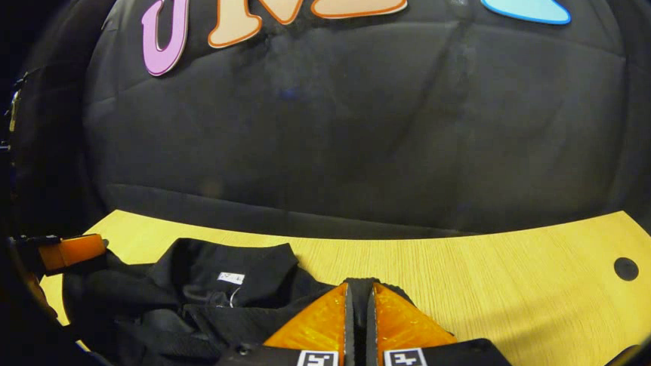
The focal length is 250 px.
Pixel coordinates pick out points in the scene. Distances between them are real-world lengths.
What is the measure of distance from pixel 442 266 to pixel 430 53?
0.308 m

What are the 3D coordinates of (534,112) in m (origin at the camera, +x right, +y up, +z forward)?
(0.290, 0.120, 0.247)

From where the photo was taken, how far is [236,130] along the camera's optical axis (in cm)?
43.1

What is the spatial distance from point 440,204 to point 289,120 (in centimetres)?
28.3

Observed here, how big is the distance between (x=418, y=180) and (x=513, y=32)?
0.306 metres

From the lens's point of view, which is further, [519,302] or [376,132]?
[376,132]

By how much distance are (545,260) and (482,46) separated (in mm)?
324

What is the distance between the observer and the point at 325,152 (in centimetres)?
39.1

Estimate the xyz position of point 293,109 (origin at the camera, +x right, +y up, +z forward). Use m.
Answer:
(-0.053, 0.133, 0.379)

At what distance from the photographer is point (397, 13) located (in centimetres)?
26.9

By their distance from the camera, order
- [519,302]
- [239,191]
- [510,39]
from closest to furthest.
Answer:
1. [519,302]
2. [510,39]
3. [239,191]

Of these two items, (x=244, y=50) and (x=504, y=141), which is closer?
(x=504, y=141)

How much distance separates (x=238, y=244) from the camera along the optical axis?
1.023ft

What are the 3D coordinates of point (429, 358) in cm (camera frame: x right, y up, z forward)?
(3.2, -6.5, 5.6)

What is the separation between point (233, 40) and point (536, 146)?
53.7cm

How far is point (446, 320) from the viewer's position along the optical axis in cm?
15.5

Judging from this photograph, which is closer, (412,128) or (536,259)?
(536,259)

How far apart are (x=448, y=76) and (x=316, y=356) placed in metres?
0.362

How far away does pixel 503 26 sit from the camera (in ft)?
0.705

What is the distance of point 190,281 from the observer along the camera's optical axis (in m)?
0.240

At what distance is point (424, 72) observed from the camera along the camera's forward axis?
293mm

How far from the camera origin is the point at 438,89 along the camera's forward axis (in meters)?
0.295

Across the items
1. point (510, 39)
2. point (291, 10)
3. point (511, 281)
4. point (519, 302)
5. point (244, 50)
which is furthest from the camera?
point (244, 50)
